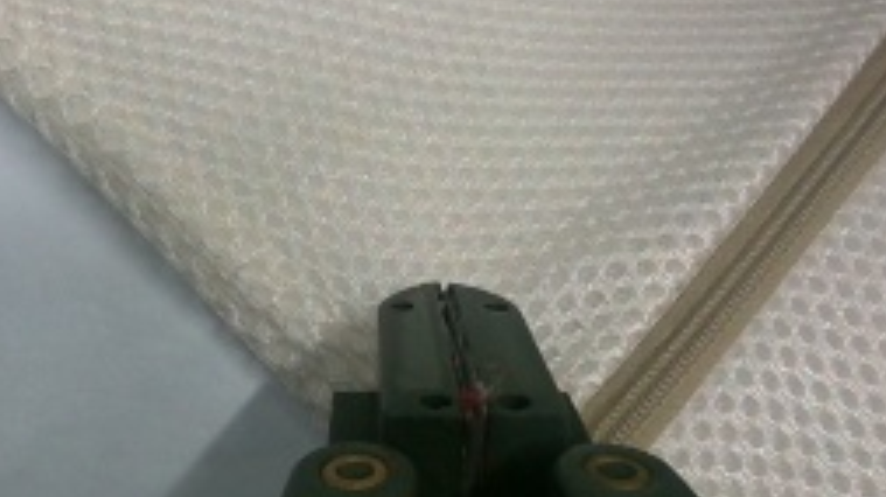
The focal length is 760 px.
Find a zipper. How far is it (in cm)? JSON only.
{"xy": [632, 407], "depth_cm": 10.2}
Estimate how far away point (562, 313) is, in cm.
10.4
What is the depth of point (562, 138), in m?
0.13
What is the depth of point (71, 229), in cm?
11.1
